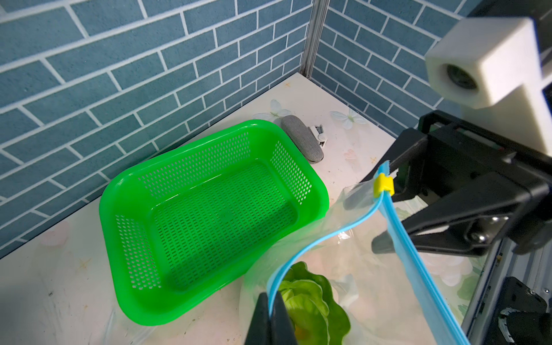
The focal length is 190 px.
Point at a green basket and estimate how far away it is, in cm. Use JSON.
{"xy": [198, 209], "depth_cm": 43.3}
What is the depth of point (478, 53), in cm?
8.0
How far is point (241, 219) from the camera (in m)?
0.429
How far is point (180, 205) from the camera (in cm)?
43.4
